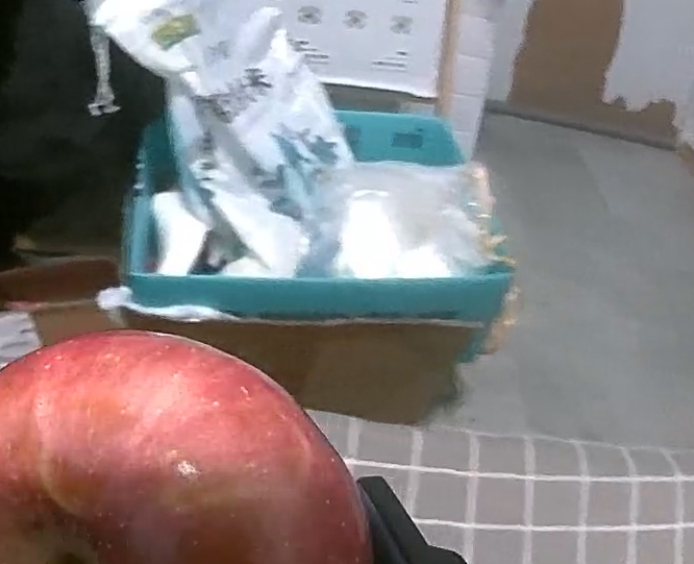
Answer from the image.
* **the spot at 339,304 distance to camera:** 55.5 centimeters
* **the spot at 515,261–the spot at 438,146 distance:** 52.3 centimeters
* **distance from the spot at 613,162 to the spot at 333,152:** 120.1 centimeters
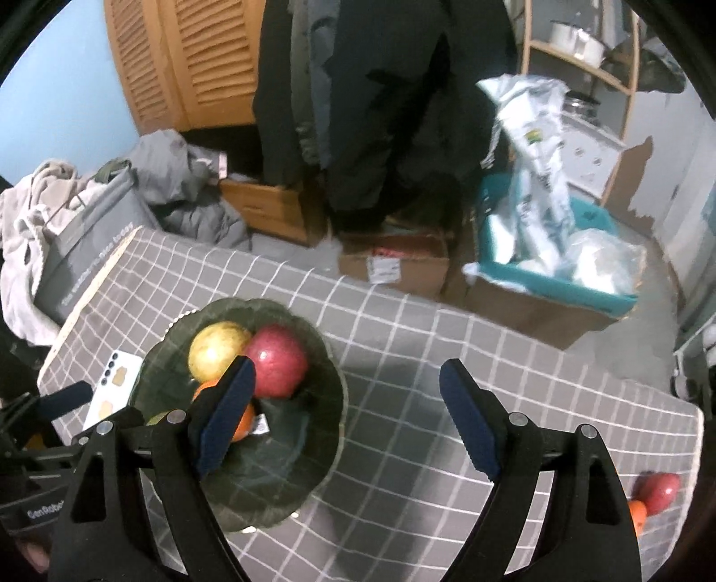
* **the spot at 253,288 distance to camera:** 33.6 centimeters
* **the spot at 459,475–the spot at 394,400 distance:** 9.9 centimeters
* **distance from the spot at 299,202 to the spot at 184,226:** 35.9 centimeters
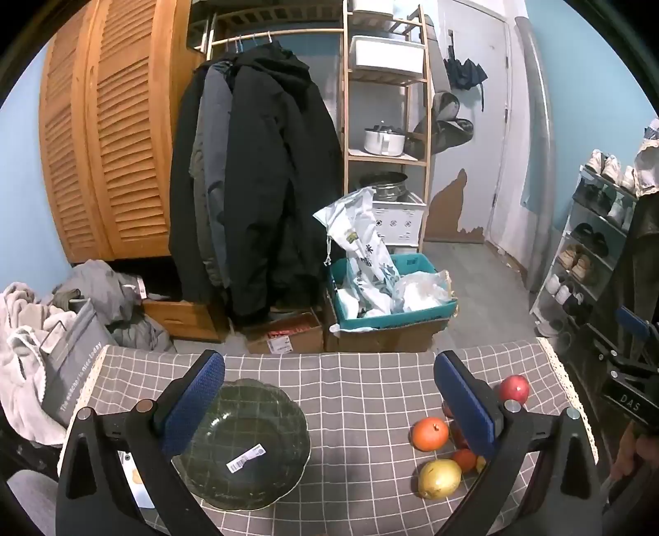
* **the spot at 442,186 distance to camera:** 155.6 centimeters
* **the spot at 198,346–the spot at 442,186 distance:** 174.8 centimeters
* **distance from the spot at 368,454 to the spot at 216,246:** 58.1 centimeters
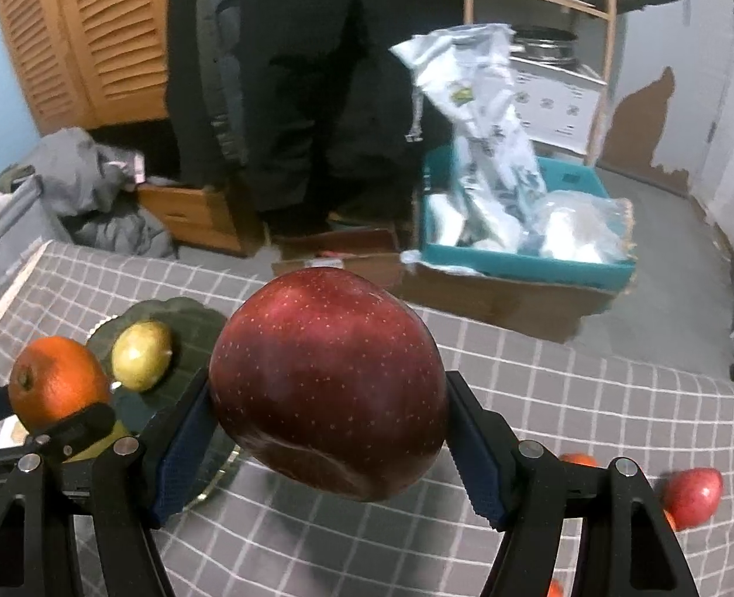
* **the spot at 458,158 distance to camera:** 48.0 centimeters
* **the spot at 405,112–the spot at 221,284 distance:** 36.6 centimeters
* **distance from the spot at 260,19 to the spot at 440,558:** 63.7 centimeters
